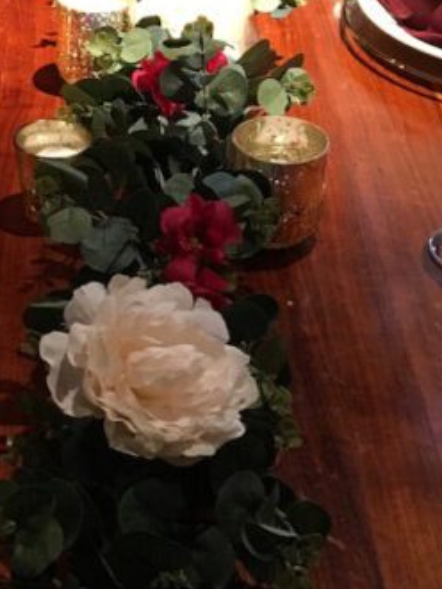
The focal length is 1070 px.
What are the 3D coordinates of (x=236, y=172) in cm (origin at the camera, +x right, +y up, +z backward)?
(1, 9, -78)

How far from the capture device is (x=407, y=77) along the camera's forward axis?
1.09 metres

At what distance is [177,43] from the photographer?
0.87m

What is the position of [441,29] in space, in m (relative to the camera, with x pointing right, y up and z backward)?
(0.22, 0.26, -1.08)

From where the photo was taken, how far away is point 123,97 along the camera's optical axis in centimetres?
83

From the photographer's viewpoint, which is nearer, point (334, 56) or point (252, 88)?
point (252, 88)

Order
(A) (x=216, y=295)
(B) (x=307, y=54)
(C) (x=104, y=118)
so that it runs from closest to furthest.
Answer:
(A) (x=216, y=295), (C) (x=104, y=118), (B) (x=307, y=54)

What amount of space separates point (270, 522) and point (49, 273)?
34 centimetres

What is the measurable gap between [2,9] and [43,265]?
470 millimetres

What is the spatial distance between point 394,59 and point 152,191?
46 centimetres

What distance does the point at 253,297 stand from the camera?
0.63 m

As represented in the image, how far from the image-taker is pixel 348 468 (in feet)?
2.24

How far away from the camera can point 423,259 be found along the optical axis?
0.86 meters

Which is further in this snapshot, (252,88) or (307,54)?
(307,54)

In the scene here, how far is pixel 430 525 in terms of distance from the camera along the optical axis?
0.65 m

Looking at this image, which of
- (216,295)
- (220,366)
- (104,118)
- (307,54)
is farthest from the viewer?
(307,54)

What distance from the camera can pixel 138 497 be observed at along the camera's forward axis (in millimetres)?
532

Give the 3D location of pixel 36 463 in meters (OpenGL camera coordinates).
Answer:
(-0.10, -0.09, -0.58)

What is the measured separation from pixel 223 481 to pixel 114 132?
1.13ft

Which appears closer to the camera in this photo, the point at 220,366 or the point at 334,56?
the point at 220,366

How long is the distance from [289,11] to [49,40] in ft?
0.83

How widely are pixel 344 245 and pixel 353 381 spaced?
162mm

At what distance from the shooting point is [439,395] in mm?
741
